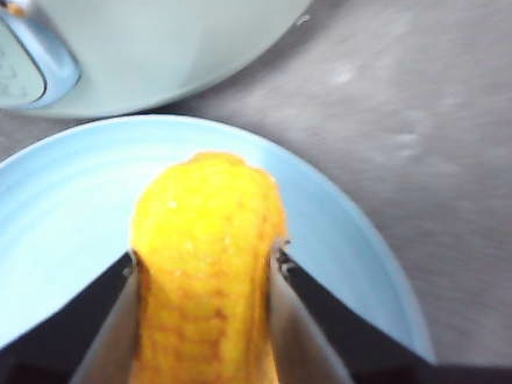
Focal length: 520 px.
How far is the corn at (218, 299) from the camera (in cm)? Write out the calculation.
True size ≈ 2.9 cm
Edge pixels: (139, 296), (266, 301)
Apparent size = √((266 − 139)² + (301 − 296)²) = 127 px
Depth = focal length × true size ÷ apparent size = 520 × 2.9 ÷ 127 = 11.9 cm
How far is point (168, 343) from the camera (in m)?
0.114
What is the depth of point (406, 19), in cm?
26.0
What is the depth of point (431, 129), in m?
0.239
